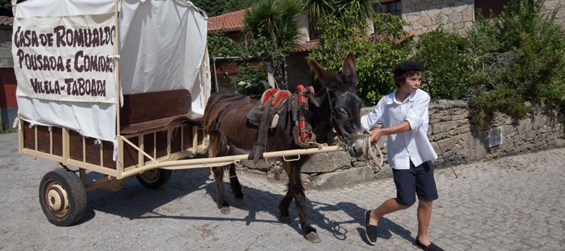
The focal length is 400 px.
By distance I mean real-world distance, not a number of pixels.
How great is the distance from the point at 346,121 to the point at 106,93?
244cm

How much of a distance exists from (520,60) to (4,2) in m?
21.0

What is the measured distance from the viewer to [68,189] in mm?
4504

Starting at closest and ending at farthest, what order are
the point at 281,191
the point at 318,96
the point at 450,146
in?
the point at 318,96, the point at 281,191, the point at 450,146

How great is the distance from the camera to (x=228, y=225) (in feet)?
15.5

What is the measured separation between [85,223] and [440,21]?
30.6ft

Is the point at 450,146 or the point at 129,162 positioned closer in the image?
the point at 129,162

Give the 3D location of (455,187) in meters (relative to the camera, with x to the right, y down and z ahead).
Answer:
(2.65, 0.95, 6.10)

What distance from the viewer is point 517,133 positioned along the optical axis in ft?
27.1

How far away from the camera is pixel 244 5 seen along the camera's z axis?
136 ft

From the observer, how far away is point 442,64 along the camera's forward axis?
780cm

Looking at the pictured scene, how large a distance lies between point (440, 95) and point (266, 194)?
173 inches

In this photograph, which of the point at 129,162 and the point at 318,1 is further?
the point at 318,1

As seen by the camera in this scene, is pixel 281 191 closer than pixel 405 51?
Yes

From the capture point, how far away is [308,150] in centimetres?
367

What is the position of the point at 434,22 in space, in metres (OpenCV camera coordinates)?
(4.90, -3.30, 12.84)

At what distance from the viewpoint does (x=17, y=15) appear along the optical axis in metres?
4.64

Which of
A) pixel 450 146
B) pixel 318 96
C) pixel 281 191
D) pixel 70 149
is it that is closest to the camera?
pixel 318 96

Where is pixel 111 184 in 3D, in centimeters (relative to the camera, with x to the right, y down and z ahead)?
(-212, 73, 494)

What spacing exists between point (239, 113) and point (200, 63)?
1.24 meters

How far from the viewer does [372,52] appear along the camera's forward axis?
25.1 ft

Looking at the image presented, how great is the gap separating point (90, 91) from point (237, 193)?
230 centimetres

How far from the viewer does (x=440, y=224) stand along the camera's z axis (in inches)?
183
